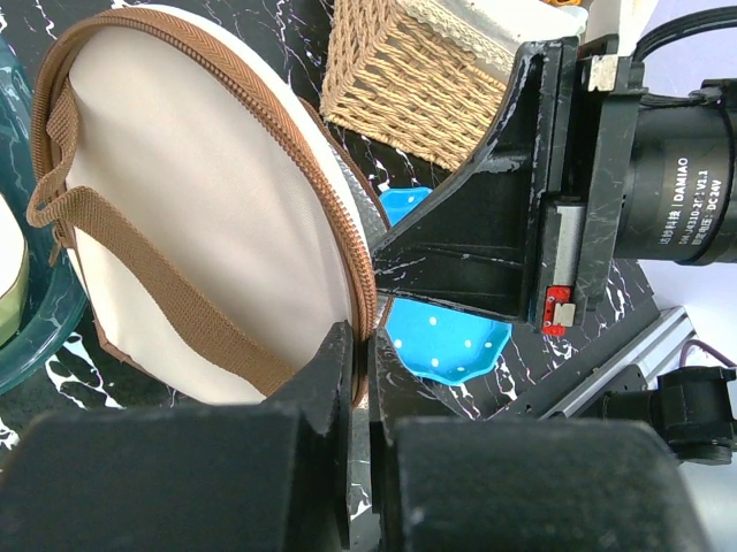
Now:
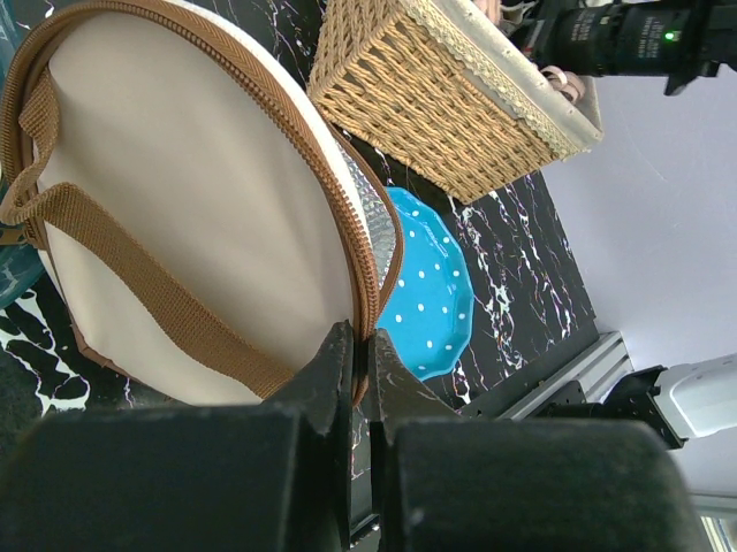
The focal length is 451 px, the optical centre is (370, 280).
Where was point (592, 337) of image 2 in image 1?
[651, 315]
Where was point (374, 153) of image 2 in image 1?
[396, 154]
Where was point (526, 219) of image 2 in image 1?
hidden
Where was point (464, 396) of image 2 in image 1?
[510, 392]
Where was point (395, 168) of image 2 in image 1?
[419, 166]
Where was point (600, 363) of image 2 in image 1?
[662, 343]
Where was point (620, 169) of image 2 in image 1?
hidden
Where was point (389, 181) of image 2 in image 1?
[413, 180]
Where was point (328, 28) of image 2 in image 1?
[337, 34]
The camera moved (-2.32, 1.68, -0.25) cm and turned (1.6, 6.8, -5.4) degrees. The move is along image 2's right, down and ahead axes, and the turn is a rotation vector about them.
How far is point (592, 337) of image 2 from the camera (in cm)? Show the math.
Same point in image 1: (651, 315)
Lens distortion: small
Without the rotation = (651, 315) rotated by (-1.6, -6.8, 5.4) degrees = (578, 347)
Disparity in x = 578 - 592 = -14 px
Pixels from centre = 578 - 370 = 208 px
Depth = (focal length * move right - pixels from centre * move ahead) / disparity = (451 * (-2.32) - 208 * (-0.25)) / (-14) = (-1046.32 - (-52)) / (-14) = -994.32 / (-14) = 71.0 cm
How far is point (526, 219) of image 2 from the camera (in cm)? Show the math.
Same point in image 1: hidden, so can't triangulate
Depth ~ 67.9 cm
